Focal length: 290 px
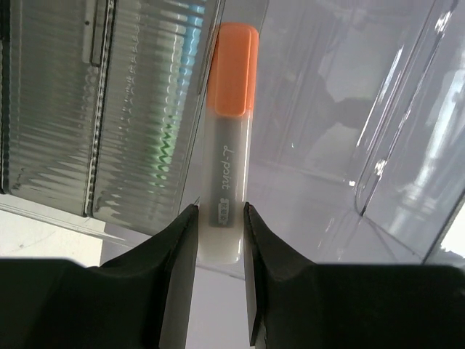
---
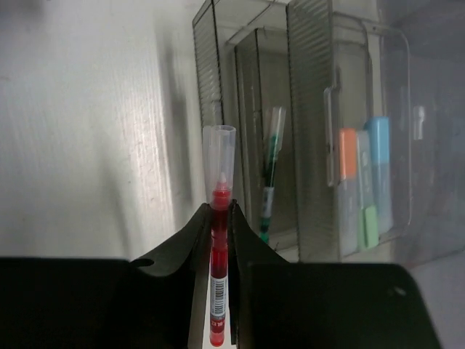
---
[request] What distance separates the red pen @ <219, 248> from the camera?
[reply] 13.7 cm.
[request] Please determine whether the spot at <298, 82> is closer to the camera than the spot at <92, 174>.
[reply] Yes.
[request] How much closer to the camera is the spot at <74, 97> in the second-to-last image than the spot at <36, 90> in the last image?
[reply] 11.8 cm.
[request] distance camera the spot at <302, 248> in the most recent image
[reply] 27.1 cm.
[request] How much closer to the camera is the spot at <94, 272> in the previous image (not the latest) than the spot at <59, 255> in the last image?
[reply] 23.0 cm.
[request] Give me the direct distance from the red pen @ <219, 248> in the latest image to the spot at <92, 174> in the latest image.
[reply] 20.0 cm.
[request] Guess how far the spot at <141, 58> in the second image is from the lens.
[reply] 29.7 cm.
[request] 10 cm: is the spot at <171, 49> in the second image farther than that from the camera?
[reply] Yes.
